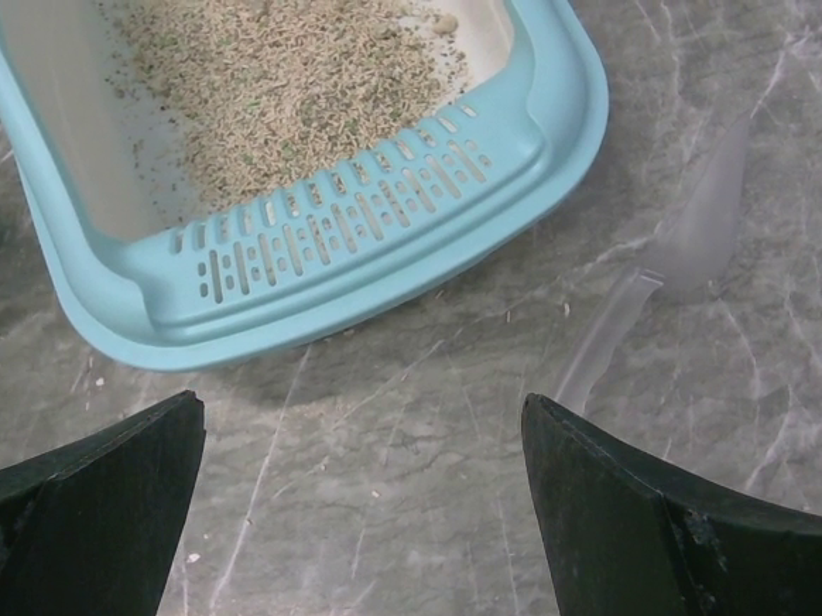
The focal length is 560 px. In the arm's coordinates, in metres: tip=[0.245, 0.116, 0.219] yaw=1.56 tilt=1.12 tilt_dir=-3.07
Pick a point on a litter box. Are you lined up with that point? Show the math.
Litter box: pixel (174, 288)
Going straight down, the gripper lands at: (434, 442)
Offset right in the image ~ -0.122 m
Offset up in the image ~ 0.073 m
Image right, in the arm's axes = (cos(yaw), sin(yaw)) = (cos(1.56), sin(1.56)) = (0.011, 1.000)
Image up, in the arm's axes = (-sin(yaw), cos(yaw)) = (-1.000, 0.011)
Move = offset right * image right + offset up * image up = -0.122 * (0.011, 1.000) + 0.073 * (-1.000, 0.011) = (-0.074, -0.121) m
Target = tip + move = (0.245, 0.116) + (-0.074, -0.121) = (0.171, -0.005) m
Distance to move = sqrt((-0.074)**2 + (-0.121)**2) = 0.142 m
Lined up (within 0.02 m)? 0.142 >= 0.02, so no
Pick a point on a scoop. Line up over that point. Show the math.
Scoop: pixel (688, 253)
Going straight down, the gripper lands at: (434, 442)
Offset right in the image ~ 0.167 m
Offset up in the image ~ 0.120 m
Image right, in the arm's axes = (cos(yaw), sin(yaw)) = (cos(1.56), sin(1.56)) = (0.011, 1.000)
Image up, in the arm's axes = (-sin(yaw), cos(yaw)) = (-1.000, 0.011)
Move = offset right * image right + offset up * image up = 0.167 * (0.011, 1.000) + 0.120 * (-1.000, 0.011) = (-0.118, 0.168) m
Target = tip + move = (0.245, 0.116) + (-0.118, 0.168) = (0.127, 0.284) m
Distance to move = sqrt((-0.118)**2 + 0.168**2) = 0.205 m
Lined up already (within 0.02 m)? 0.205 >= 0.02, so no
